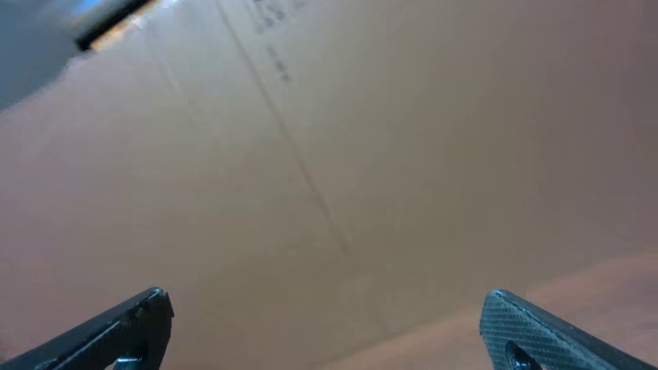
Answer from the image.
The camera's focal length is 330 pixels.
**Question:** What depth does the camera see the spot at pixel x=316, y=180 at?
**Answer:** 63.2 centimeters

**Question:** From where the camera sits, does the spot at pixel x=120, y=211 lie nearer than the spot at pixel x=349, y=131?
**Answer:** no

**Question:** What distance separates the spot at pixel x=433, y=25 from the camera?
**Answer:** 56.2 centimeters

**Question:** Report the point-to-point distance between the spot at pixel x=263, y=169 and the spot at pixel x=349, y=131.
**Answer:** 17.9 centimeters

